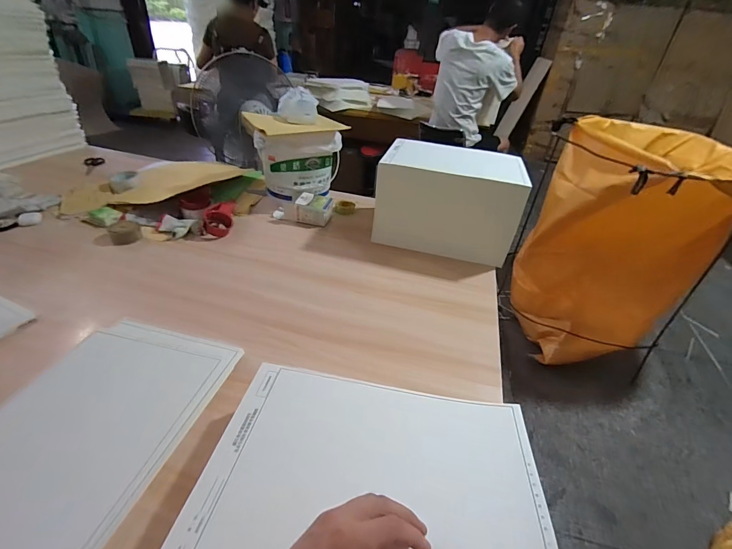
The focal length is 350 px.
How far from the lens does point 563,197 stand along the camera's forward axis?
1.49 metres

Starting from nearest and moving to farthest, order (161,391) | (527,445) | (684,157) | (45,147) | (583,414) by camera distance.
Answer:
(527,445) < (161,391) < (45,147) < (583,414) < (684,157)

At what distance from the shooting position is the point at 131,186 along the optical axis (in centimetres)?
106.4

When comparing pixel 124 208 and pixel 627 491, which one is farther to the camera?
pixel 627 491

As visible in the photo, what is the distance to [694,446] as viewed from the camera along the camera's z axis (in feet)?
4.71

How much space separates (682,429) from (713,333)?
2.972 ft

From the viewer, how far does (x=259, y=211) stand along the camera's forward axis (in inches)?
43.20

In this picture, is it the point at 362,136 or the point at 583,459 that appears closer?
the point at 583,459

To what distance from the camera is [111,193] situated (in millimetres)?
1032

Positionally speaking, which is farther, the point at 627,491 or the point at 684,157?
the point at 684,157

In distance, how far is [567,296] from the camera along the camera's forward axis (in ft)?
5.44

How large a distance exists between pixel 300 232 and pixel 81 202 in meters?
0.62

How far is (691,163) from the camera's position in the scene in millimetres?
1575

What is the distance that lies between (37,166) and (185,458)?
4.179ft

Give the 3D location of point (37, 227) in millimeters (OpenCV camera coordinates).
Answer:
(-834, -120, 887)

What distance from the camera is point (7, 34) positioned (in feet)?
3.44

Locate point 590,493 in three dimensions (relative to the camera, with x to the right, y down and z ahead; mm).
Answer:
(798, 777, 1241)

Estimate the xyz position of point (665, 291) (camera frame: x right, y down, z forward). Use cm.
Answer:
(125.0, 7.2, 145.8)

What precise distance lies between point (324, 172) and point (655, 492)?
64.46 inches

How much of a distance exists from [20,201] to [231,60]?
1622 millimetres

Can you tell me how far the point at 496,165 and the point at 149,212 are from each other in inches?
37.40

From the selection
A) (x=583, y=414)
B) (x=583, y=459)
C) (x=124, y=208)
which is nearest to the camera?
(x=124, y=208)

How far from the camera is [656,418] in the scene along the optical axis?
1521 millimetres
